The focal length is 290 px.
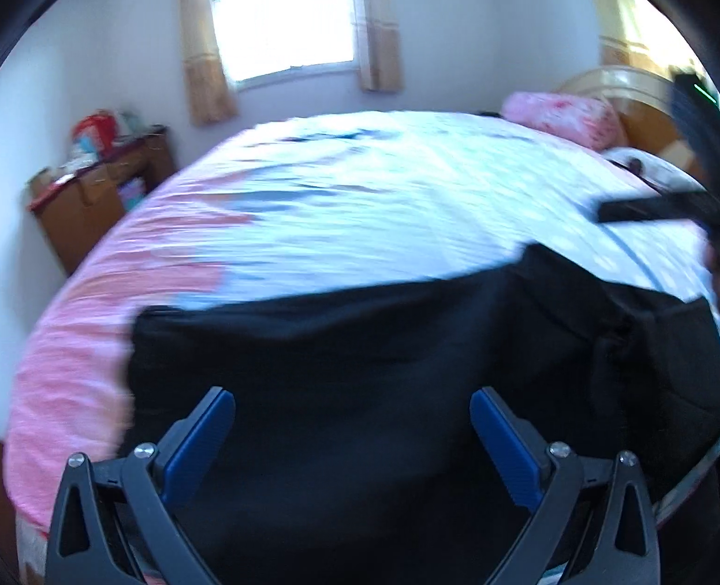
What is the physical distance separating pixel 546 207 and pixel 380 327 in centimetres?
34.3

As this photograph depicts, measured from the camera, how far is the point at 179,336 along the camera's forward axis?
0.147m

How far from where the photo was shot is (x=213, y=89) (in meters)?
1.500

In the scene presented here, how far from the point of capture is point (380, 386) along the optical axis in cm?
13.4

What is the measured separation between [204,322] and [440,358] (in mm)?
138

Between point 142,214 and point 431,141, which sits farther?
point 431,141

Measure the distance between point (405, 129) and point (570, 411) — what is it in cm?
81.1

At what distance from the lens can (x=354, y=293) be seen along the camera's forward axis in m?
0.193

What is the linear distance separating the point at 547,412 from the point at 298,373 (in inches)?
5.76

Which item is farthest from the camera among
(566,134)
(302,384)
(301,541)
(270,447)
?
(566,134)

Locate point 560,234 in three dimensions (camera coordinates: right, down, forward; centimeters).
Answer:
(24.5, -7.5, 28.1)

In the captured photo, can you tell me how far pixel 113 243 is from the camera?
0.962 ft

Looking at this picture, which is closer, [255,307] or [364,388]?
[364,388]

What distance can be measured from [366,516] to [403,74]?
93.71 inches

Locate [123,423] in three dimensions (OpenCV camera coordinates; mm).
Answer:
(-173, 94, 138)

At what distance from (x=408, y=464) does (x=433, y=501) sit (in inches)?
1.03

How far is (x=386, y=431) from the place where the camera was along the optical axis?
0.374ft

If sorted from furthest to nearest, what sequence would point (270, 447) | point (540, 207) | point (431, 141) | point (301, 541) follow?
point (431, 141), point (540, 207), point (270, 447), point (301, 541)

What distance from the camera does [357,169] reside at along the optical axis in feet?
1.474

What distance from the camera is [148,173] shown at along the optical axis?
1522mm

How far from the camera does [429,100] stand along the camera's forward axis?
181.3cm

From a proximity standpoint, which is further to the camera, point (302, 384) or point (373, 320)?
point (373, 320)

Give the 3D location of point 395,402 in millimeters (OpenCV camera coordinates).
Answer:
(17, 50, 123)
